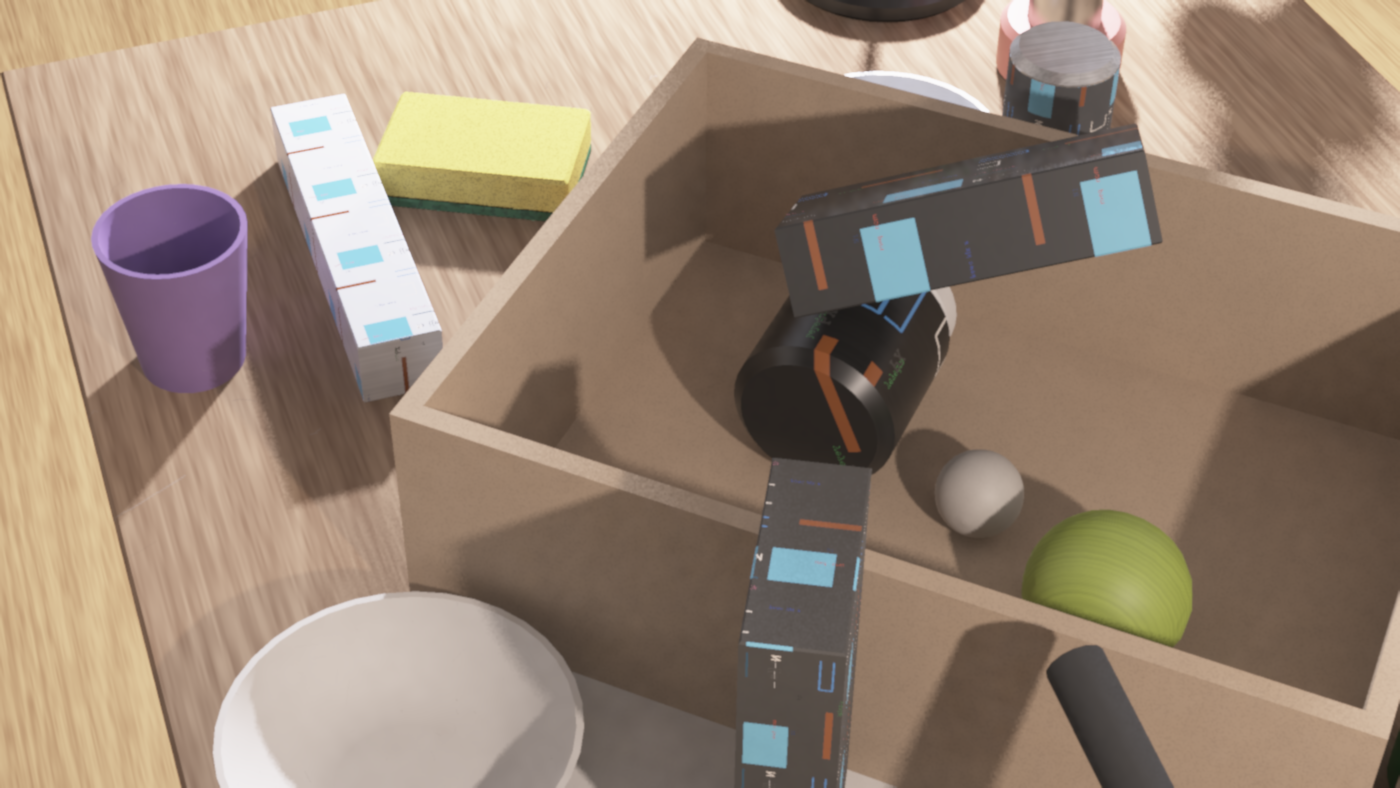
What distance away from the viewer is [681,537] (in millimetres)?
883

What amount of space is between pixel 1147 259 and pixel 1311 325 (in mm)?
81

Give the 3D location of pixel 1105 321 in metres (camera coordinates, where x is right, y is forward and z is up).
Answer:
(0.198, 1.105, 0.035)

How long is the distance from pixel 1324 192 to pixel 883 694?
482mm

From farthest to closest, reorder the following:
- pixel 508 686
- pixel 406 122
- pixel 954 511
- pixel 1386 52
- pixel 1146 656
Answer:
pixel 1386 52 → pixel 406 122 → pixel 954 511 → pixel 508 686 → pixel 1146 656

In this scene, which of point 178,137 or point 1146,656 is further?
point 178,137

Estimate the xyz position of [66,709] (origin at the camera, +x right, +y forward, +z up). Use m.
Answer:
(-0.492, 1.762, -0.245)

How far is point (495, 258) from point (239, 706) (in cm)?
33.9

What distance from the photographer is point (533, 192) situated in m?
1.186

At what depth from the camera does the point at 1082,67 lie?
1.072 metres

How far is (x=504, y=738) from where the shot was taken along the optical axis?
93.2 cm

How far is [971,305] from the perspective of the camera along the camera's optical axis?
113.4 centimetres

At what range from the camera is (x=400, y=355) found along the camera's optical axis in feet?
3.545

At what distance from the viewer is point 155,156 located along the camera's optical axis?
1239 mm

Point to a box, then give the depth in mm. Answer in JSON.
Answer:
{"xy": [356, 246], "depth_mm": 1125}

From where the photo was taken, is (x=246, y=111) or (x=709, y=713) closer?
(x=709, y=713)

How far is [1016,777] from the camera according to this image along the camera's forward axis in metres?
0.888

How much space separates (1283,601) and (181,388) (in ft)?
1.721
